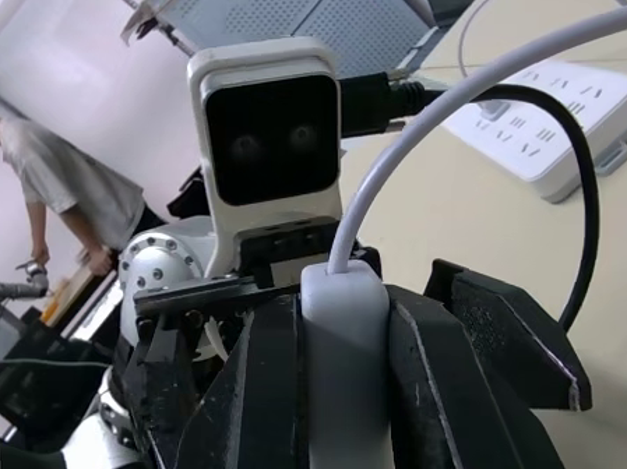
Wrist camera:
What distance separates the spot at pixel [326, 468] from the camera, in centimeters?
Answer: ~9.0 centimetres.
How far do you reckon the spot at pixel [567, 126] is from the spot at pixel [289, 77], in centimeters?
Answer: ~10.7 centimetres.
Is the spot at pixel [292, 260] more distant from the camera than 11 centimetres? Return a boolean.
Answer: True
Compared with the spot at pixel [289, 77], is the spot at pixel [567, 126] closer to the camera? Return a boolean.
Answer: False
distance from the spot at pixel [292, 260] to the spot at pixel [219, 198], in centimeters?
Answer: ~3.2 centimetres.
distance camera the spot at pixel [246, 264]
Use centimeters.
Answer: ~18.5 centimetres.
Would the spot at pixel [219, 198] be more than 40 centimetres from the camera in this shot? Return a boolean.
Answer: False
